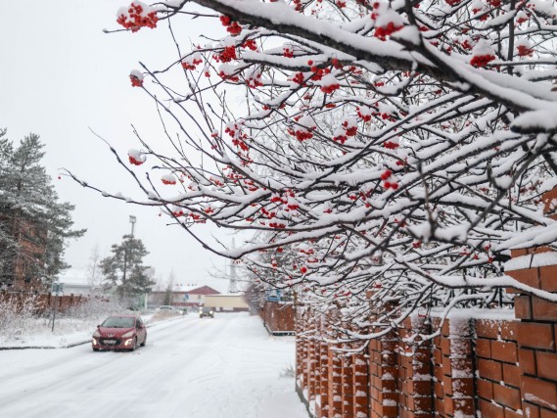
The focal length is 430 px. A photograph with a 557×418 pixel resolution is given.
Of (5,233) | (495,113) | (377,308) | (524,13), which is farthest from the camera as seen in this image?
(5,233)

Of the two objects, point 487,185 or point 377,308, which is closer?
point 487,185

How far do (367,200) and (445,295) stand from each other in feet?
7.51

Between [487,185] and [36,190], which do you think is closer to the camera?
[487,185]

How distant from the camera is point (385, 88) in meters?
1.97

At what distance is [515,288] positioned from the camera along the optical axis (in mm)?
1800

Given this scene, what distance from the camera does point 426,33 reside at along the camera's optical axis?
2.13 metres

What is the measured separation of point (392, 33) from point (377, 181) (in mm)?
1343

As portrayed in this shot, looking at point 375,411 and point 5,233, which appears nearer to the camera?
point 375,411

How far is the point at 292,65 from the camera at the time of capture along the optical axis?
6.10ft

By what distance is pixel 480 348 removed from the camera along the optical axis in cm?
239

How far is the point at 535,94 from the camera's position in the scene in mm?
1266

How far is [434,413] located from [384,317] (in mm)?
719

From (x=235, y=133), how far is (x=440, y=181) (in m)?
1.35

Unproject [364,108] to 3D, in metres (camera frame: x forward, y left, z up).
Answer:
(2.57, -0.52, 0.61)

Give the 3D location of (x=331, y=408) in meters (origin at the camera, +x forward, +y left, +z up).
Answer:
(5.24, -0.65, -2.45)

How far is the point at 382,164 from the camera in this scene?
2522 millimetres

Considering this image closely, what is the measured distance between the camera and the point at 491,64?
1.78m

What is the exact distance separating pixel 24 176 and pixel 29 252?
556 centimetres

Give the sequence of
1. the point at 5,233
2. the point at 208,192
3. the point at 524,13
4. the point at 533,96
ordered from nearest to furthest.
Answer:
the point at 533,96 → the point at 208,192 → the point at 524,13 → the point at 5,233

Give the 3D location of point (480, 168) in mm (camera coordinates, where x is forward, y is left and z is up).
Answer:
(2783, -1304, 260)

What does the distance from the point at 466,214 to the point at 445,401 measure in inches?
44.3

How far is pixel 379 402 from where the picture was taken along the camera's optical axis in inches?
140
